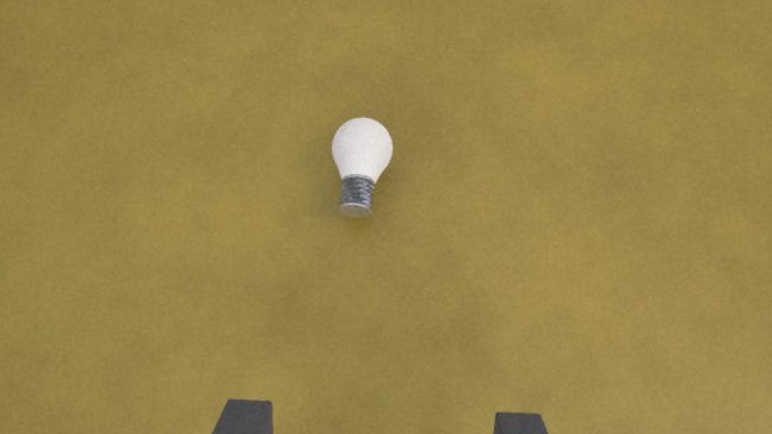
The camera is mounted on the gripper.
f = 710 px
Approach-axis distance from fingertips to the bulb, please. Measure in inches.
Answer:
8.8 in
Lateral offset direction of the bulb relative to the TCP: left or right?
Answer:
Left
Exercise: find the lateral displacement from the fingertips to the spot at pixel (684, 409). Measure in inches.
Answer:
Right by 5.6 in
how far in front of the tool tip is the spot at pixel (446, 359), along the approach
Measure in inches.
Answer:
7.0 in
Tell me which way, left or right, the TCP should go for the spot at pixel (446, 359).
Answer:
Right
